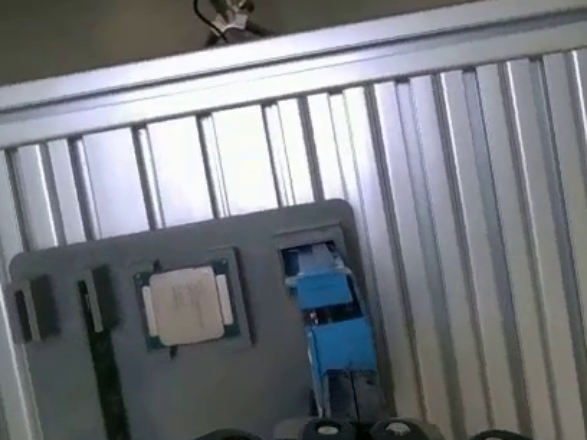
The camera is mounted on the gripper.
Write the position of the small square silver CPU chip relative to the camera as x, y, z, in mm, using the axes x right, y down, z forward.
(-66, 51, 317)

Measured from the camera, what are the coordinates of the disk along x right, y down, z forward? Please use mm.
(8, 34, 182)

